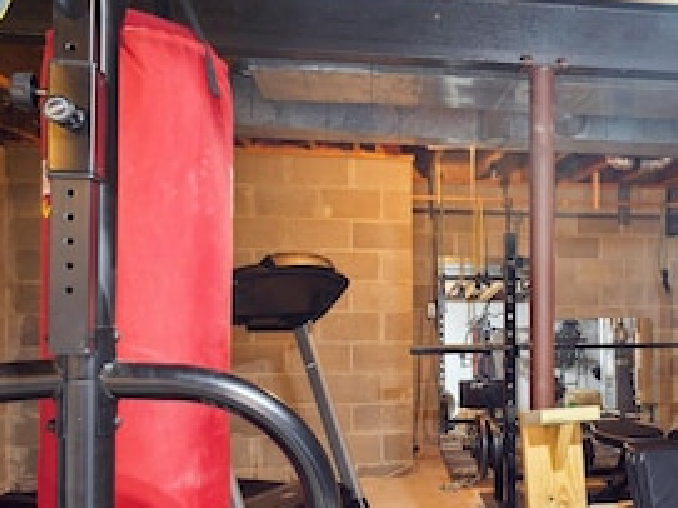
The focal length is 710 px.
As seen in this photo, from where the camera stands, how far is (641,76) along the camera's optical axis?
8.02ft

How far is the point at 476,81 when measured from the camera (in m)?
2.81

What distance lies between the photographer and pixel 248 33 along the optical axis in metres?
2.33

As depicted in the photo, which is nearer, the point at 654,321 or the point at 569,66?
the point at 569,66

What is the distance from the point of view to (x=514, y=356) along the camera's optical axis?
157 inches

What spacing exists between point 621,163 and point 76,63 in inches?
193

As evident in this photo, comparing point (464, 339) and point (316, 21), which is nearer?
point (316, 21)

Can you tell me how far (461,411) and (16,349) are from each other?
3182 millimetres

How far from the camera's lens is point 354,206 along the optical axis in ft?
16.9

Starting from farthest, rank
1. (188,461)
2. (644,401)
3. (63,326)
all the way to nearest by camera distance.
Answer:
1. (644,401)
2. (188,461)
3. (63,326)

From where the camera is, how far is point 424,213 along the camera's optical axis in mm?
6245

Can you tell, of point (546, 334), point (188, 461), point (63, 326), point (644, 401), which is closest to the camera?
point (63, 326)

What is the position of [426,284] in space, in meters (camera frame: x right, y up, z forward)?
(0.81, -0.27, 6.36)

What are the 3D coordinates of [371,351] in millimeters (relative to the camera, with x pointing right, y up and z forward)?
(260, -697, 5122)

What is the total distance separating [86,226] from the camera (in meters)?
0.99

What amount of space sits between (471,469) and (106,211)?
445 cm

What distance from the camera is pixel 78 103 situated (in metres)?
1.01

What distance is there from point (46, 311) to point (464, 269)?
214 inches

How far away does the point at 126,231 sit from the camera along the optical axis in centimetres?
116

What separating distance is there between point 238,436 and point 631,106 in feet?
10.9

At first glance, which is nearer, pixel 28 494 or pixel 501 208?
pixel 28 494

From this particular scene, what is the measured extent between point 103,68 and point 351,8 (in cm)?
142

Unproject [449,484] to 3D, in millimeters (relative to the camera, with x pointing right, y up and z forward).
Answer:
(751, -1562, 4712)
